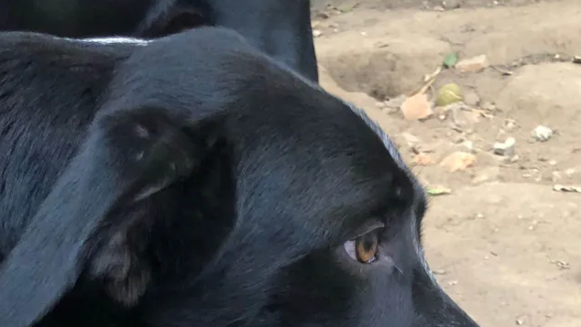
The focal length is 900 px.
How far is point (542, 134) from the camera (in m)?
3.805
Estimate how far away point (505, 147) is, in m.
3.746
